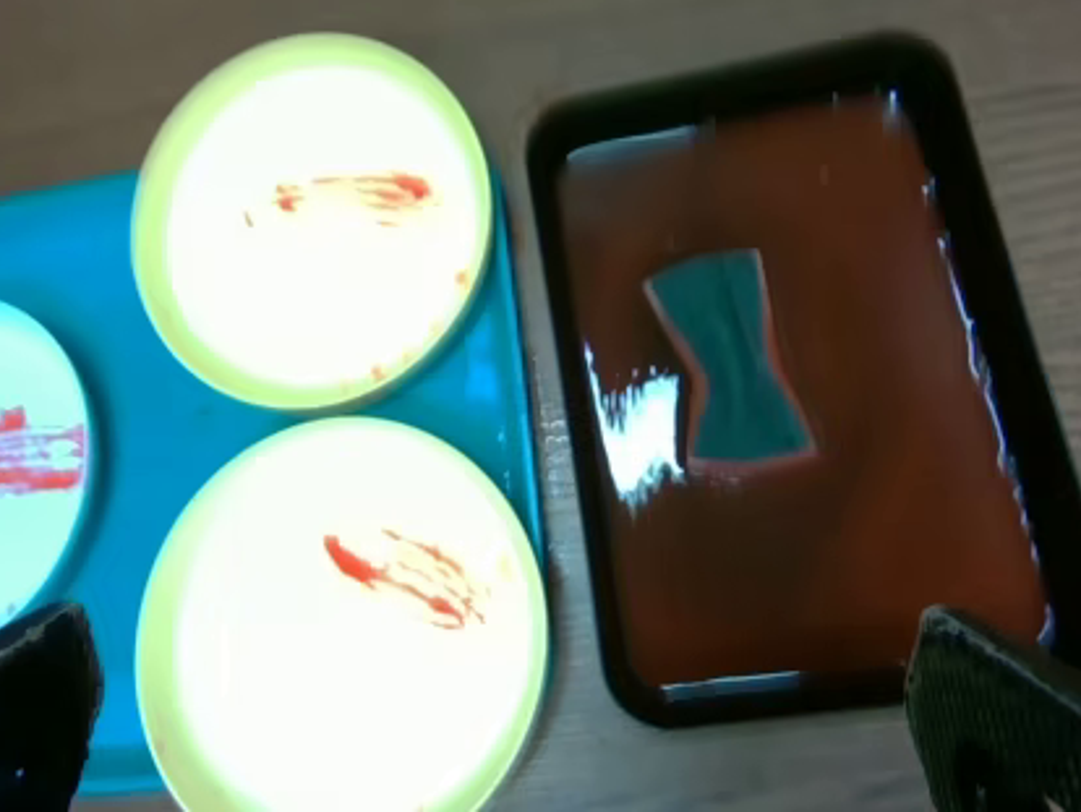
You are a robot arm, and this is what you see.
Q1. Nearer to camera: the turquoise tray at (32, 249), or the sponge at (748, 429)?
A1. the sponge

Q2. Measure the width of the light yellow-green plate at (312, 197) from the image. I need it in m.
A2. 0.186 m

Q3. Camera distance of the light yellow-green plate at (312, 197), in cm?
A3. 43.1 cm

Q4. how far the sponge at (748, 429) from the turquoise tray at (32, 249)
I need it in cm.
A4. 39.4 cm

